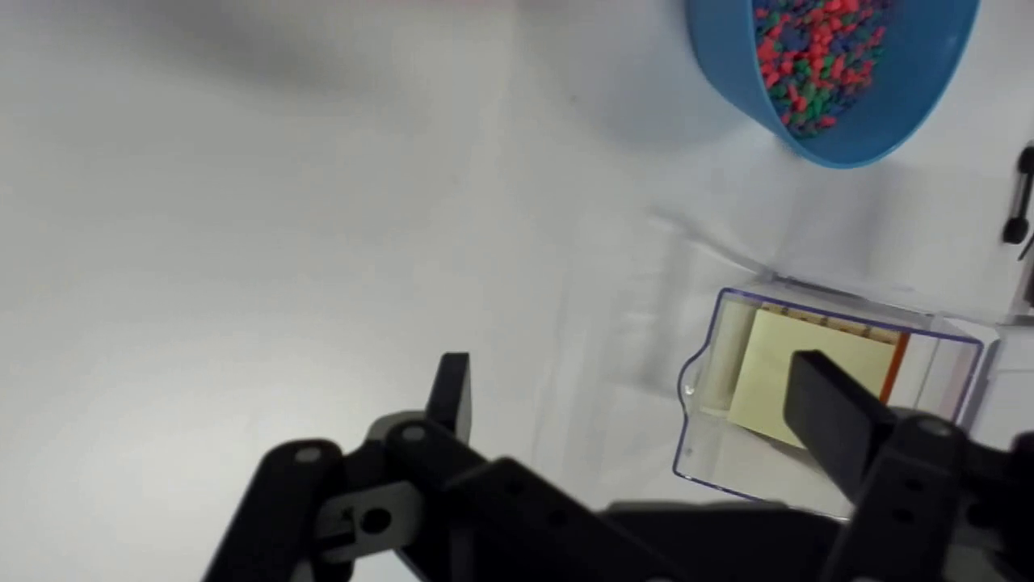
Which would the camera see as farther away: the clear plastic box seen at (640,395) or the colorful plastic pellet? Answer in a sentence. Looking at the clear plastic box seen at (640,395) and the colorful plastic pellet, the one further back is the clear plastic box.
